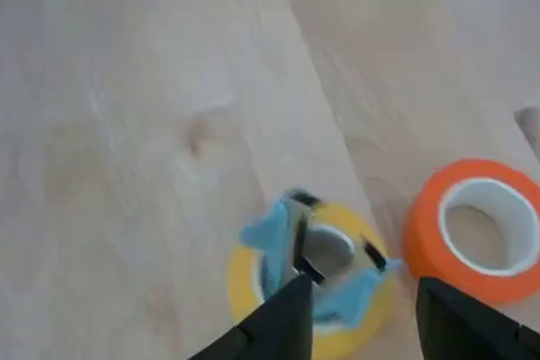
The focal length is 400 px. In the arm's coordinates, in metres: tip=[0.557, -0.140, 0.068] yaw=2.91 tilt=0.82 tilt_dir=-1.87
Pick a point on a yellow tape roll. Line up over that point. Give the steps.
Yellow tape roll: pixel (336, 339)
Spot straight below the gripper: (350, 311)
Gap right in the image ≈ -0.003 m
Gap up in the image ≈ -0.007 m
Image right, in the arm's axes = (cos(yaw), sin(yaw)) = (cos(2.91), sin(2.91)) = (-0.973, 0.230)
Image up, in the arm's axes = (-sin(yaw), cos(yaw)) = (-0.230, -0.973)
Move = gap right · image right + gap up · image up = -0.003 · (-0.973, 0.230) + (-0.007) · (-0.230, -0.973) = (0.005, 0.006) m
Goal = tip + move = (0.557, -0.140) + (0.005, 0.006) = (0.562, -0.134) m
Distance to move = √(0.005² + 0.006²) = 0.008 m
Already lined up (within 0.02 m)? 0.008 < 0.02, so yes
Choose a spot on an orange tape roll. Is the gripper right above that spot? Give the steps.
Orange tape roll: pixel (478, 183)
Spot straight below the gripper: (350, 311)
Gap right in the image ≈ 0.058 m
Gap up in the image ≈ 0.058 m
Image right, in the arm's axes = (cos(yaw), sin(yaw)) = (cos(2.91), sin(2.91)) = (-0.973, 0.230)
Image up, in the arm's axes = (-sin(yaw), cos(yaw)) = (-0.230, -0.973)
Move = gap right · image right + gap up · image up = 0.058 · (-0.973, 0.230) + 0.058 · (-0.230, -0.973) = (-0.070, -0.043) m
Goal = tip + move = (0.557, -0.140) + (-0.070, -0.043) = (0.487, -0.183) m
Distance to move = √((-0.070)² + (-0.043)²) = 0.082 m
Lined up (within 0.02 m)? 0.082 ≥ 0.02, so no
